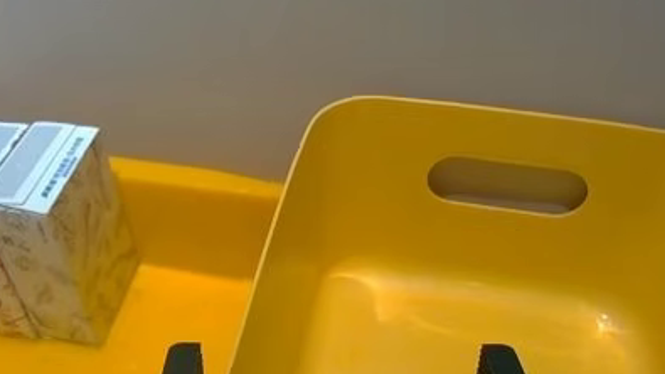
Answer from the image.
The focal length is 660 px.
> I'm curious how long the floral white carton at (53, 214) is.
11.0 cm.
